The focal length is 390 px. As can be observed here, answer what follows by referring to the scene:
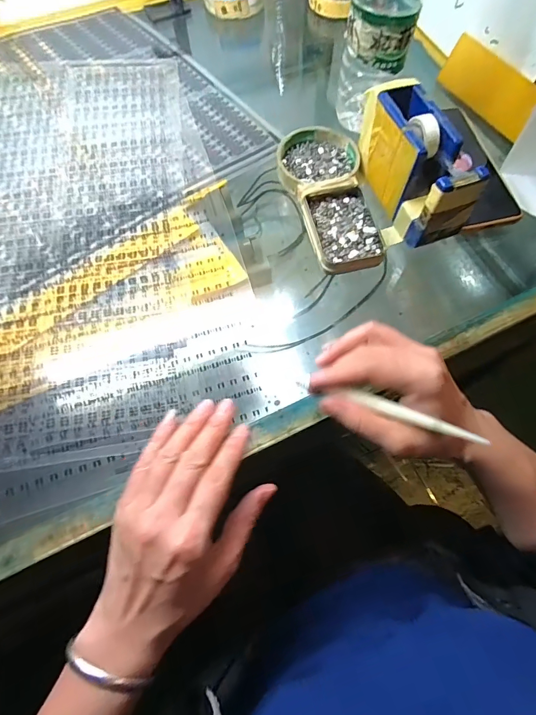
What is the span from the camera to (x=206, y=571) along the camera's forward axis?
248 millimetres

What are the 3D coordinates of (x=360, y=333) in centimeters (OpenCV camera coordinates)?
(7.1, -1.8, 28.6)

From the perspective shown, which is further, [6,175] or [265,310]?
[6,175]

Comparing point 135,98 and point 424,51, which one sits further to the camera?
point 424,51

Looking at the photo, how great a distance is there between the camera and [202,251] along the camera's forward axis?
0.353 meters

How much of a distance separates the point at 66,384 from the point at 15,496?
0.275ft

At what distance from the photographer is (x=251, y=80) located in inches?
29.43

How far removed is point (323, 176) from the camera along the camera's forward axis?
0.391 meters

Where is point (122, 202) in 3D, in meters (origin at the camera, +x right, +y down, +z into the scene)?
(-0.139, -0.150, 0.381)

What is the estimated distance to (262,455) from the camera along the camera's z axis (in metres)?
0.495

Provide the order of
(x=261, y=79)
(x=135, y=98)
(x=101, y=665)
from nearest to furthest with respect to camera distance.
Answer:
(x=101, y=665), (x=135, y=98), (x=261, y=79)

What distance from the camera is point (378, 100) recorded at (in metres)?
0.334

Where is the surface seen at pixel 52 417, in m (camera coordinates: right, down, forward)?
(-0.161, 0.045, 0.303)

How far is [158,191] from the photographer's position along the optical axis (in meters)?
0.384

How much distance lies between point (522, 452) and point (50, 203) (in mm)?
471

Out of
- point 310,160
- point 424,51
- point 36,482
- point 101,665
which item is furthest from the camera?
point 424,51

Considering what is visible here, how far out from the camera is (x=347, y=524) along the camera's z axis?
0.470m

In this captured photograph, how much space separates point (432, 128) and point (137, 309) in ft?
0.960

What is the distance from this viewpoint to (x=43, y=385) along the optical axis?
1.018 feet

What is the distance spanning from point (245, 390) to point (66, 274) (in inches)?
7.57

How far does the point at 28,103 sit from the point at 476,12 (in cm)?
52.4

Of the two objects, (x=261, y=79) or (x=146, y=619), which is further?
(x=261, y=79)

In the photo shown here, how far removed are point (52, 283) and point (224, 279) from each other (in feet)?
0.490
